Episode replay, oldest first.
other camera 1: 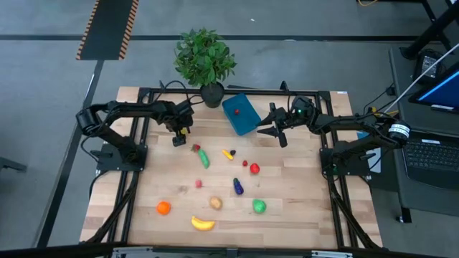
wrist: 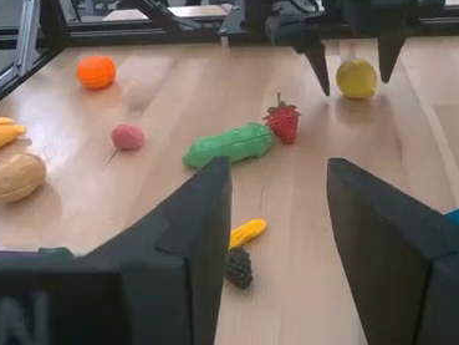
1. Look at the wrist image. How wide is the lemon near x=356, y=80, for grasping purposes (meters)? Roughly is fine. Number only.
0.05
